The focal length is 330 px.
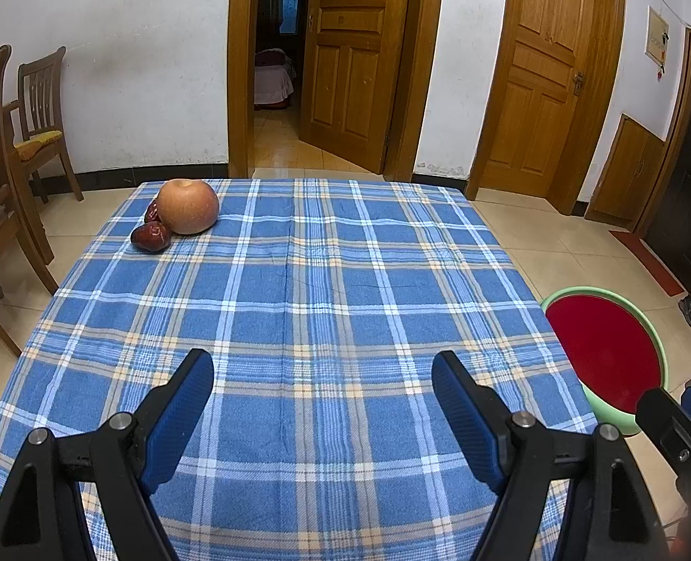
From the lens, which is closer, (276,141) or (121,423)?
(121,423)

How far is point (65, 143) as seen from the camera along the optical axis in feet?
3.717

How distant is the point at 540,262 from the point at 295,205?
146.6cm

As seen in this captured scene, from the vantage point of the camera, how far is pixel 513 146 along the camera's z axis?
1825mm

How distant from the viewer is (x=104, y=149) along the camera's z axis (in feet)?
4.387

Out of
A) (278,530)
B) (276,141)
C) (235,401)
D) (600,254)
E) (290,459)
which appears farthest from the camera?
(276,141)

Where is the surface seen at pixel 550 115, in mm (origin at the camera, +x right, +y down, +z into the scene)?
(1408, -1085, 1672)

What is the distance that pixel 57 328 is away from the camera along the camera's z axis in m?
0.226

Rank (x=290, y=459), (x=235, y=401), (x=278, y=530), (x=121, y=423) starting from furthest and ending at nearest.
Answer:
(x=235, y=401) > (x=290, y=459) > (x=278, y=530) > (x=121, y=423)

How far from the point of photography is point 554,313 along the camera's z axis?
1.361 feet

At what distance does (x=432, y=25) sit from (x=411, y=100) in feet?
1.376

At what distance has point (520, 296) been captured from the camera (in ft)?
1.114

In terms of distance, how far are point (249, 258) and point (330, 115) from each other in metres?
1.963

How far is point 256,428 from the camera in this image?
205mm

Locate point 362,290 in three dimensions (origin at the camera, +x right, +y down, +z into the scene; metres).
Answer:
(0.017, 0.010, 0.324)

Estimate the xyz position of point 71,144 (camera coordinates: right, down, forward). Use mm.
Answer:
(-1557, -764, 1250)

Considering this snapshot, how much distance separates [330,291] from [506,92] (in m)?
1.971

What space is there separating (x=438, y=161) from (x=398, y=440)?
1.712 metres

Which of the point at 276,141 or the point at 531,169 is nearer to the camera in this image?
the point at 531,169

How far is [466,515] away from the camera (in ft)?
0.553

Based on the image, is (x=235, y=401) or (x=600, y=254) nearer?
(x=235, y=401)

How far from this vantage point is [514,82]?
1520 mm

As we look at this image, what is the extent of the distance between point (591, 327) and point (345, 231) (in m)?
0.429
